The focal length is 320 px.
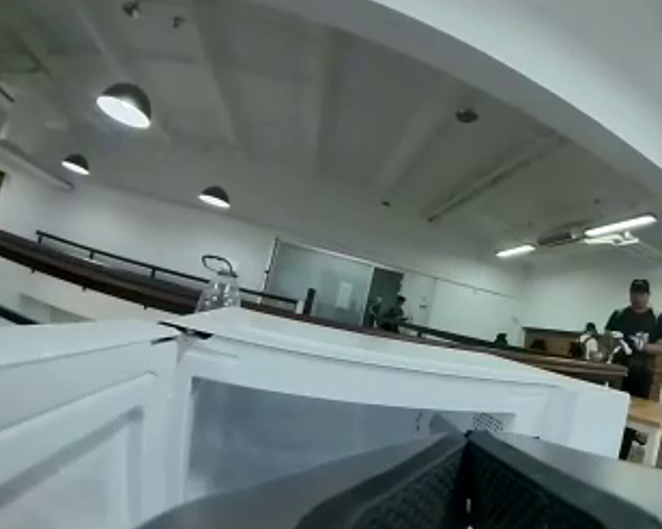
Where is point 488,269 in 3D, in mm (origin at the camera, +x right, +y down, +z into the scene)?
(2757, 97, 5272)

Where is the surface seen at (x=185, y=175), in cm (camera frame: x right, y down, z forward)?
(-251.6, -147.3, 568.5)

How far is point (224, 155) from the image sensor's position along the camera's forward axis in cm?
574.8

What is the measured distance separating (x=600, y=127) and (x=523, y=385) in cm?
158.5

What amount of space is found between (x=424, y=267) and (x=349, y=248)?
1.338 metres

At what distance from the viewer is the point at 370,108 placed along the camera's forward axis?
3.790 metres

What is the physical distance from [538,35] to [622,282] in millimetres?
4516

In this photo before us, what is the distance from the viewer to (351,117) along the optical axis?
4102 millimetres

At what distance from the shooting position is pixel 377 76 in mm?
3226

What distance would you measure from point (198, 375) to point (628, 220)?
456.4 centimetres

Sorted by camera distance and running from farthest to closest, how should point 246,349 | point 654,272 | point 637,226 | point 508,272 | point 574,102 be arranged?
point 508,272, point 654,272, point 637,226, point 574,102, point 246,349

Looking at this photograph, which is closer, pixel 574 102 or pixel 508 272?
pixel 574 102

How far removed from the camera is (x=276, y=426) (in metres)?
0.481

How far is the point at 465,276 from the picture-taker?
5.273m

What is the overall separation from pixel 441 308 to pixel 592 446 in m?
5.193

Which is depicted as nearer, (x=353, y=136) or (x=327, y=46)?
(x=327, y=46)

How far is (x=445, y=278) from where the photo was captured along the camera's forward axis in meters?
5.336

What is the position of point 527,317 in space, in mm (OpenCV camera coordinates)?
(3581, 1022, 5208)

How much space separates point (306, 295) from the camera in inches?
217.66

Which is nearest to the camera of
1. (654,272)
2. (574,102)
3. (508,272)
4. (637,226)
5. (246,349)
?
(246,349)

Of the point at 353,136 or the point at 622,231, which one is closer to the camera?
the point at 622,231

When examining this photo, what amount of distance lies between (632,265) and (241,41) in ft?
20.201

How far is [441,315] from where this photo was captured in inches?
201.91
